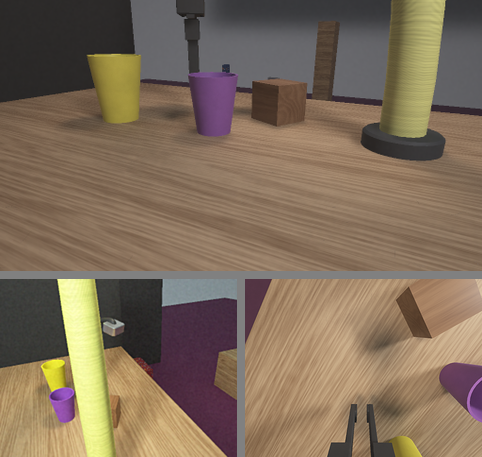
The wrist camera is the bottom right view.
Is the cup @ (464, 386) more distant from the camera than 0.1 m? Yes.
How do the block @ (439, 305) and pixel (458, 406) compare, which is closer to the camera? The block @ (439, 305).
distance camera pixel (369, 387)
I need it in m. 0.232 m.
